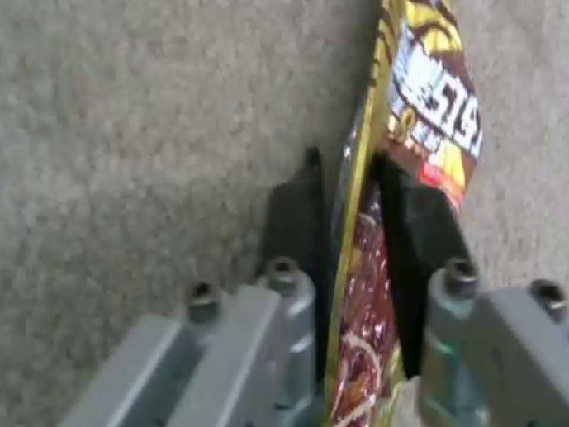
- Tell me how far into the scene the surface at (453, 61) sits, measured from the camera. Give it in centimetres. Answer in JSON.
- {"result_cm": 13.7}
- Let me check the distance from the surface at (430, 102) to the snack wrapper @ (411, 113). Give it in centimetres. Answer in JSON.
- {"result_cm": 1.0}
